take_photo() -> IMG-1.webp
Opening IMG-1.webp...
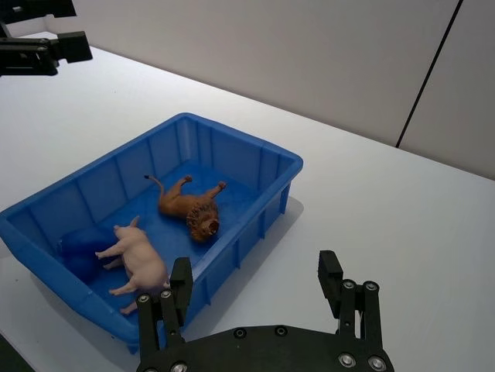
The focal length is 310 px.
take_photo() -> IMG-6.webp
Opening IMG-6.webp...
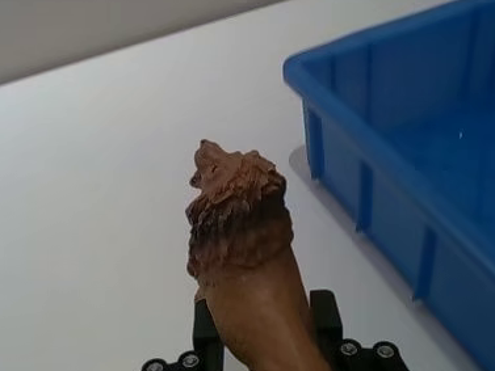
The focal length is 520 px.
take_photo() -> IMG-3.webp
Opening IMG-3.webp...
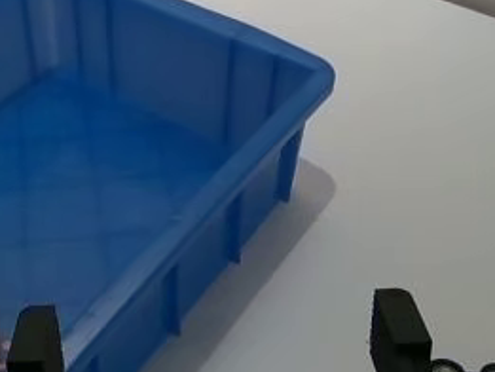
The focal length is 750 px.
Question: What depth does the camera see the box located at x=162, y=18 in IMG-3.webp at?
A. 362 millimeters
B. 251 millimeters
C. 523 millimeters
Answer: A. 362 millimeters

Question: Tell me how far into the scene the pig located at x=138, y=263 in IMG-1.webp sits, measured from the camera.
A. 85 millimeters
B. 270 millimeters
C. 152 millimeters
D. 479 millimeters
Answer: B. 270 millimeters

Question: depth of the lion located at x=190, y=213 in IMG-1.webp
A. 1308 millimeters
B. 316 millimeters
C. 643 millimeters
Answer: B. 316 millimeters

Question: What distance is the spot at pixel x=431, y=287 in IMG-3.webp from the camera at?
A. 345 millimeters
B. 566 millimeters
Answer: A. 345 millimeters

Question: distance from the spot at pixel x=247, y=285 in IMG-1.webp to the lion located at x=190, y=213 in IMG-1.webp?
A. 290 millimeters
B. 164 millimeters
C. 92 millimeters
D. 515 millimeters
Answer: C. 92 millimeters

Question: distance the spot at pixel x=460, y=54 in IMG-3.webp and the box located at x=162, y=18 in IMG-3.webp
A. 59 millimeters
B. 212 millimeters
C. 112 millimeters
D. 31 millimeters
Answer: B. 212 millimeters

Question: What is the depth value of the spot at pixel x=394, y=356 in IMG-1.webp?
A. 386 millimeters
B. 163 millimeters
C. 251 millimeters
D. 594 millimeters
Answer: C. 251 millimeters

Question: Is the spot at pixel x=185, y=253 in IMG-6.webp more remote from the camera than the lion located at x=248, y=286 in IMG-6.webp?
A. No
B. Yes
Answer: B. Yes

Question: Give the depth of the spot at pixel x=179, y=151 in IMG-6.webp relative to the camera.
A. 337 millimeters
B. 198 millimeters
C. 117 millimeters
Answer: A. 337 millimeters

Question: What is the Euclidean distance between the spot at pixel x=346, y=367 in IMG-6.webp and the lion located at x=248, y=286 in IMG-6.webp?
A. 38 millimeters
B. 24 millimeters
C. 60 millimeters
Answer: A. 38 millimeters

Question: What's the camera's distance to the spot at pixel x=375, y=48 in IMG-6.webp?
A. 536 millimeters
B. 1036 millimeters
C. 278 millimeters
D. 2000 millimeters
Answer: C. 278 millimeters

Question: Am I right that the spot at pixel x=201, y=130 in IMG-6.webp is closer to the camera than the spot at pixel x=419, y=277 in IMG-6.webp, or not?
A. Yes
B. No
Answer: B. No

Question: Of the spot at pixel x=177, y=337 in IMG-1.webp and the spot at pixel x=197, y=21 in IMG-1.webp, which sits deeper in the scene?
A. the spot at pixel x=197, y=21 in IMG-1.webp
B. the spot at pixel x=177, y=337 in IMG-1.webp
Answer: A. the spot at pixel x=197, y=21 in IMG-1.webp

